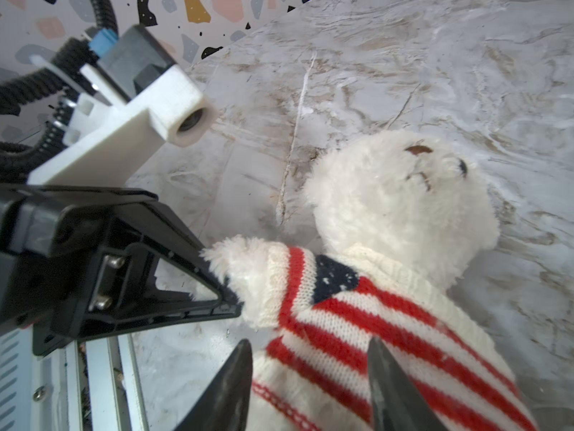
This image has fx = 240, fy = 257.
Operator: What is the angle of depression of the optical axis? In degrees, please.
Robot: 57
